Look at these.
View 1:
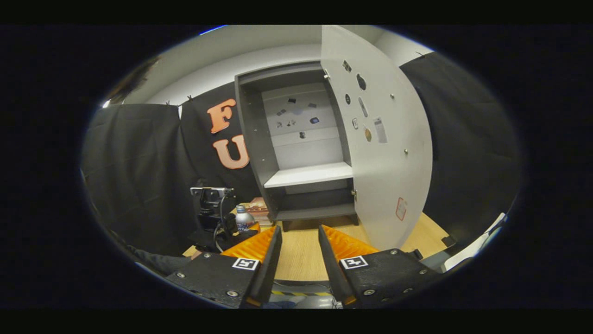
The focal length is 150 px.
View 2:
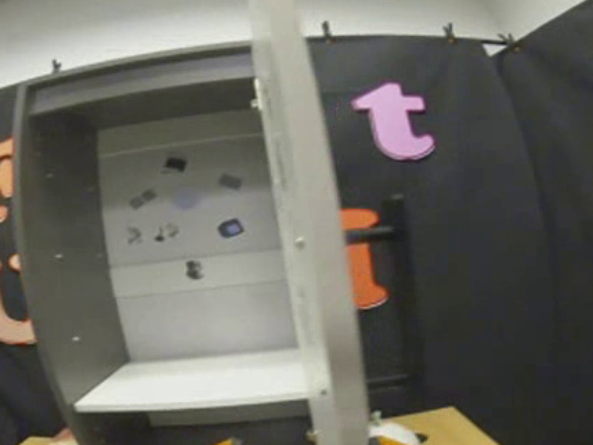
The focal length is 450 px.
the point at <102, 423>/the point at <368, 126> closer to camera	point at <102, 423>
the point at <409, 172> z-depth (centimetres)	118.7
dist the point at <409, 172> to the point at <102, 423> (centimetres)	102.4
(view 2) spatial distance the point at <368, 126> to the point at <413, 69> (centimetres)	26.9
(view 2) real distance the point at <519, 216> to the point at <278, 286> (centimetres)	73.4
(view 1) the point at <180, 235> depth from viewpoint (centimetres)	81.3
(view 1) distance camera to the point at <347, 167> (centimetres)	76.3
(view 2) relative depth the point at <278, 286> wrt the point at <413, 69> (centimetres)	-20.2
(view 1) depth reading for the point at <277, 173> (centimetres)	86.5
